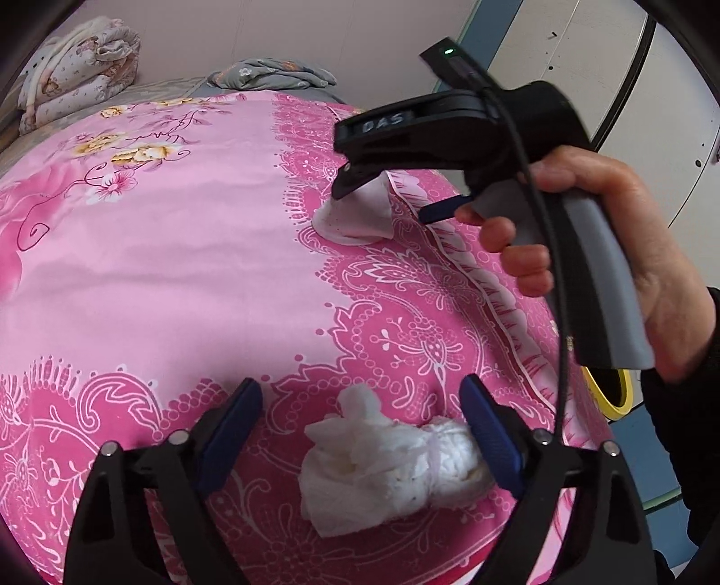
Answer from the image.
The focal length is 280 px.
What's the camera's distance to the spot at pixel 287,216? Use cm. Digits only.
21.1
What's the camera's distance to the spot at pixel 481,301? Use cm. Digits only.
20.5
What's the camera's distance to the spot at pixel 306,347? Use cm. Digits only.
13.5
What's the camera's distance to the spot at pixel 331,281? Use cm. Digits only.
17.5
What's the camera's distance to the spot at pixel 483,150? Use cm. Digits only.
10.2
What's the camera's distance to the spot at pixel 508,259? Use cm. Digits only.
12.0
